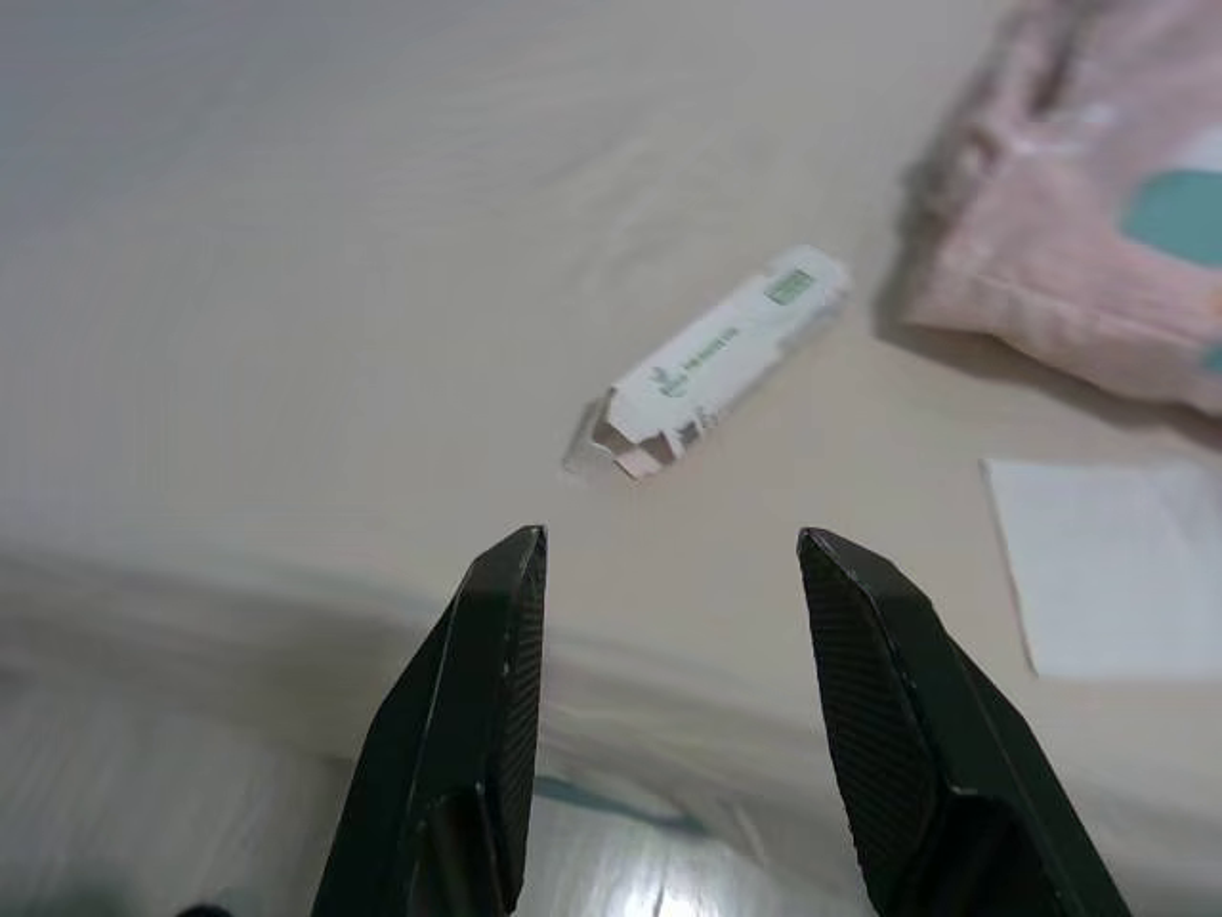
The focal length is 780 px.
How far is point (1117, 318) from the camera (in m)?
0.335
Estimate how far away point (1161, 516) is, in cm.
36.7
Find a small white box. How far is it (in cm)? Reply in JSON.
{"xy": [713, 360], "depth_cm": 35.5}
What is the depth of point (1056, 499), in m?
0.366
